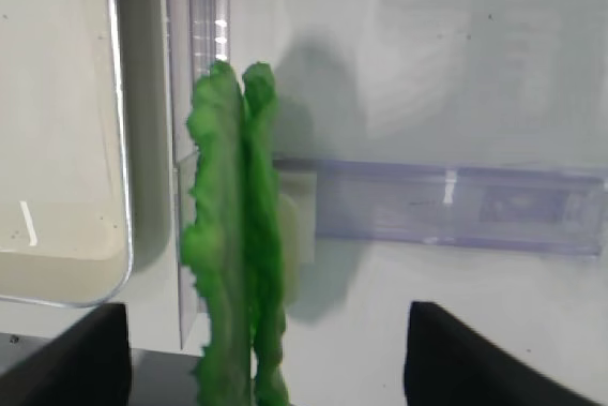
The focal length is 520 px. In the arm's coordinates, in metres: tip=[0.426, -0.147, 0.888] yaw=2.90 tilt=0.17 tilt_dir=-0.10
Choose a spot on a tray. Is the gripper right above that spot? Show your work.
Tray: at (26, 194)
Going straight down, the gripper lands at: (266, 336)
Offset right in the picture ≈ -0.127 m
Offset up in the picture ≈ -0.009 m, after correcting for the viewing angle (in raw pixels, the point is above the landing spot)
Picture right, in the arm's axes = (cos(yaw), sin(yaw)) = (cos(2.90), sin(2.90)) = (-0.971, 0.239)
Picture up, in the arm's axes = (-sin(yaw), cos(yaw)) = (-0.239, -0.971)
Move = offset right × picture right + offset up × picture up = -0.127 × (-0.971, 0.239) + (-0.009) × (-0.239, -0.971) = (0.125, -0.022) m
Goal = tip + move = (0.426, -0.147) + (0.125, -0.022) = (0.551, -0.169) m
Length of the move = √(0.125² + (-0.022)²) = 0.127 m
Lined up (within 0.02 m)? 0.127 ≥ 0.02, so no
